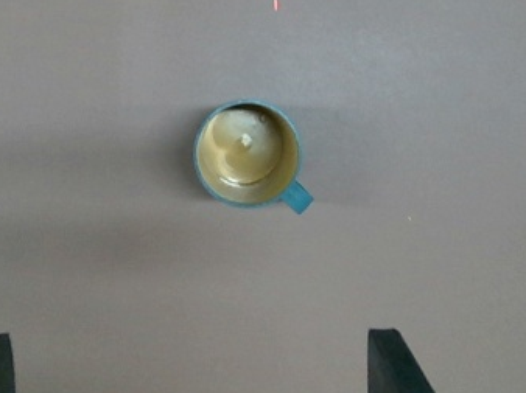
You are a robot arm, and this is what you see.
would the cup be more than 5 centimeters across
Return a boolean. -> True
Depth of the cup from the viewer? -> 55 centimeters
